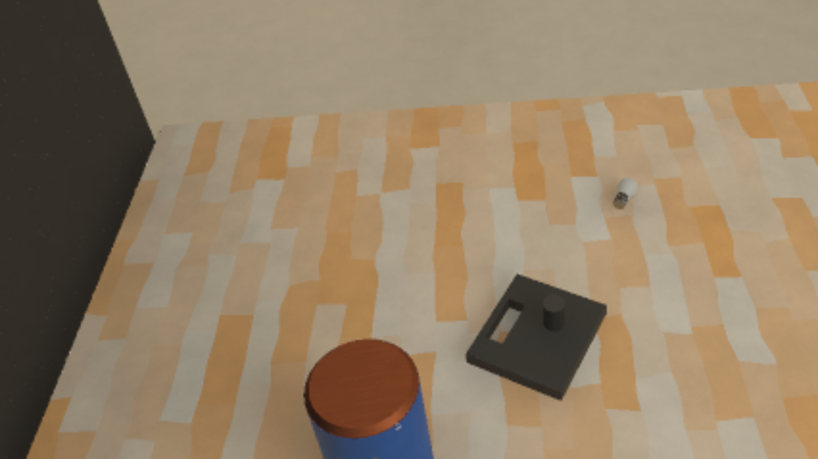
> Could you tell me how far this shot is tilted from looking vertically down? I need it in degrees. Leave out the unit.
45
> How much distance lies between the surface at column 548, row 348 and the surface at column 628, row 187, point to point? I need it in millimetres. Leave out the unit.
197
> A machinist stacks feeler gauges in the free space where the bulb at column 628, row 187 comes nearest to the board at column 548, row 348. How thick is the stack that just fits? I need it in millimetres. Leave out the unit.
117
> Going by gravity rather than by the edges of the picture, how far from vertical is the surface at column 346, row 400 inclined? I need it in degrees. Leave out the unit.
90
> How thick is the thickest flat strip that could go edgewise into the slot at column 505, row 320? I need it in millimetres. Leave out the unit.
16
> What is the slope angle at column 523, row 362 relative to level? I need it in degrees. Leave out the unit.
0
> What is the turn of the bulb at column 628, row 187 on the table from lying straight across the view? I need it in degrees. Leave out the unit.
60
